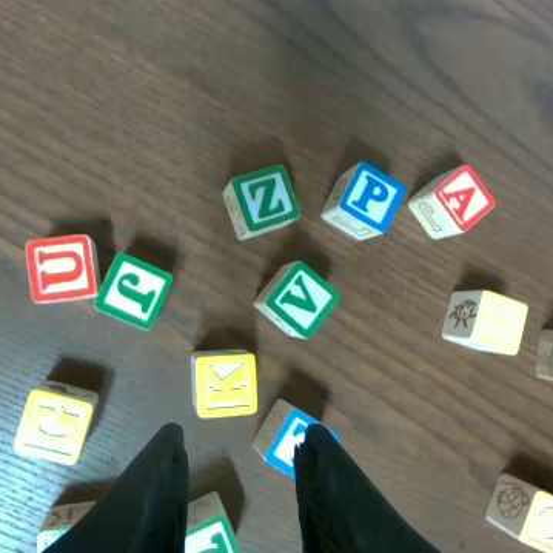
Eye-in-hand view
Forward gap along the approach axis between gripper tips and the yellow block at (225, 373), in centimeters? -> about 13.2 cm
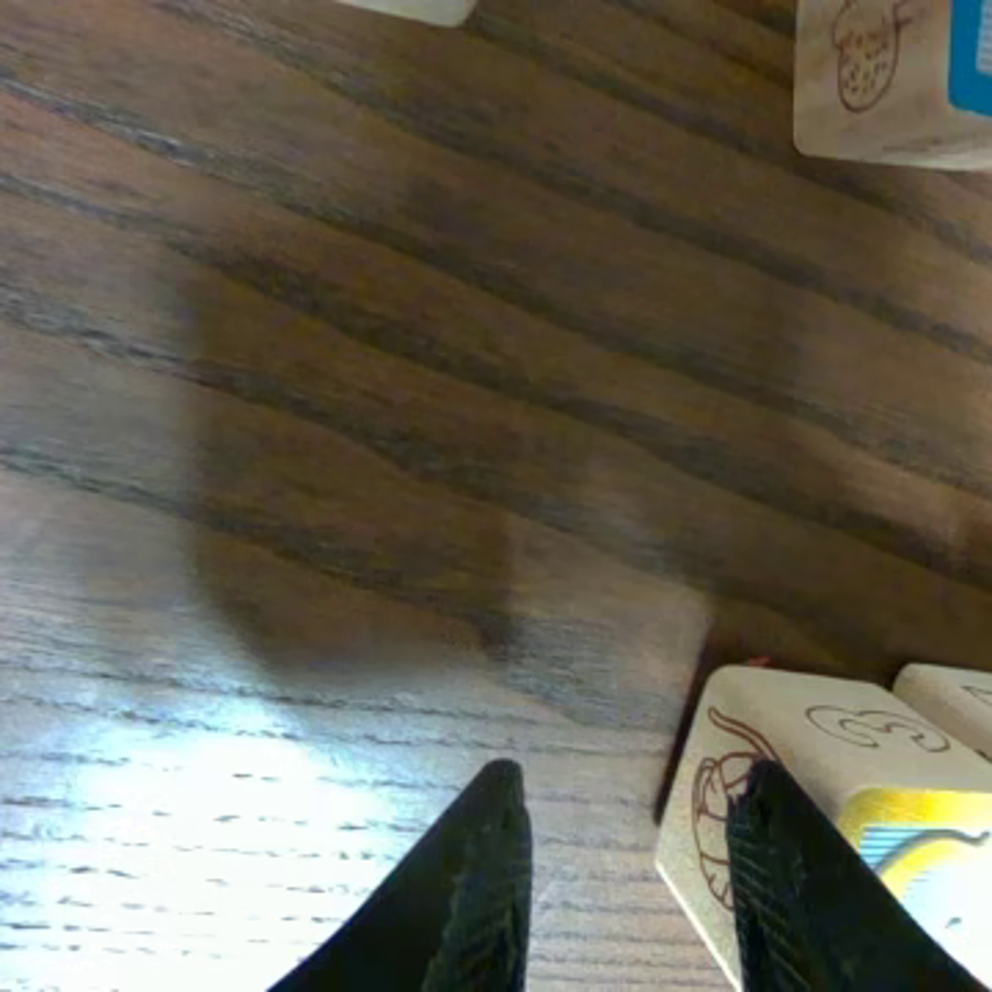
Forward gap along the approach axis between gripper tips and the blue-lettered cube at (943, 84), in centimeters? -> about 1.8 cm
